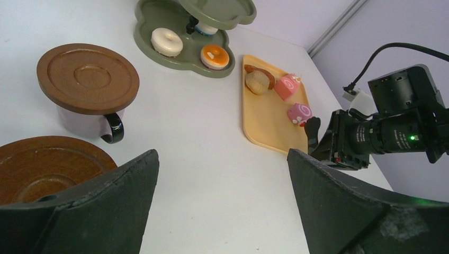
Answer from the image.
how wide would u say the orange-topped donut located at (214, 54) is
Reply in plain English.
roughly 7.2 cm
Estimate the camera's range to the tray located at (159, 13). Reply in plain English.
I'd say 57.1 cm.
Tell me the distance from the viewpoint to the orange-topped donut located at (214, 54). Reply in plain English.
Around 54.2 cm.
